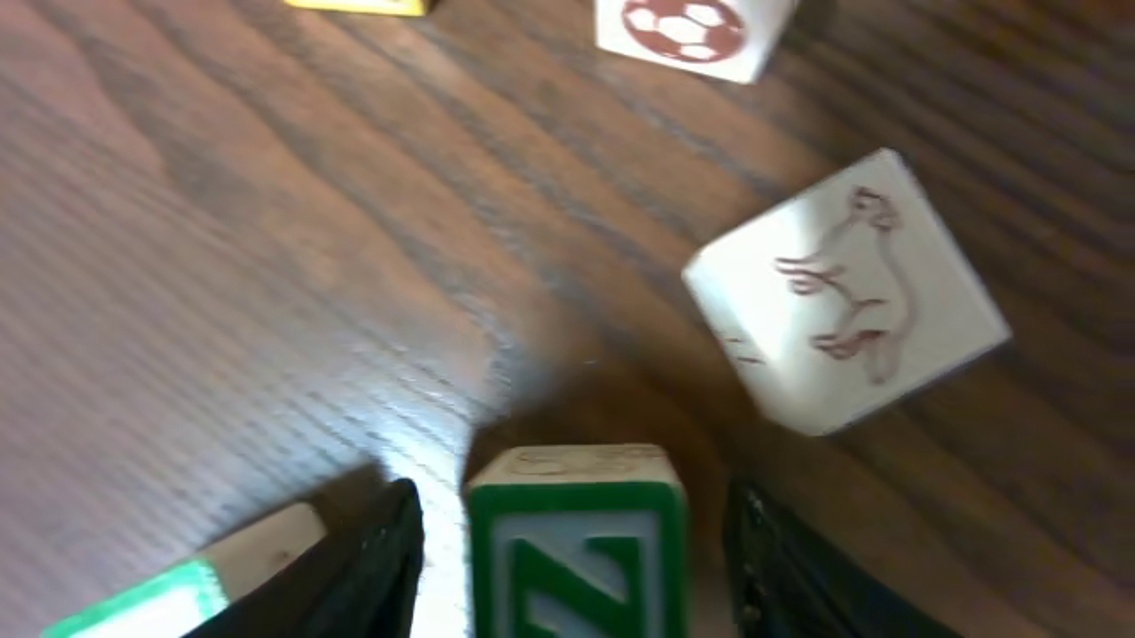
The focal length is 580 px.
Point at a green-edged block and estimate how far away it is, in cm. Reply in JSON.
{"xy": [577, 505], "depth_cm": 7.7}
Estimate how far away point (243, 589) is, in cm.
8.7
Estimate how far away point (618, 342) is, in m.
0.109
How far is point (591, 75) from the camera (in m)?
0.112
